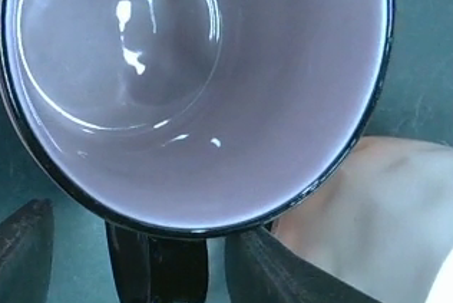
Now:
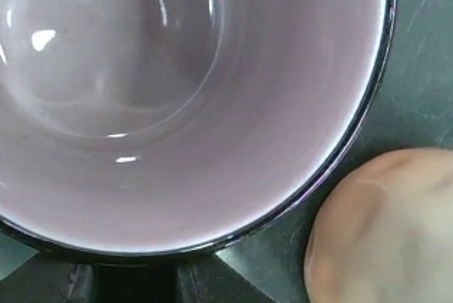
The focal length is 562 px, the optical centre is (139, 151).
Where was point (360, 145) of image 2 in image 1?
hidden
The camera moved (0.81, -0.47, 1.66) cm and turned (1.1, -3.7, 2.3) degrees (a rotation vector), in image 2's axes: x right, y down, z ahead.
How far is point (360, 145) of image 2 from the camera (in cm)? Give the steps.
In image 1: hidden, so can't triangulate
Depth ≈ 20.6 cm
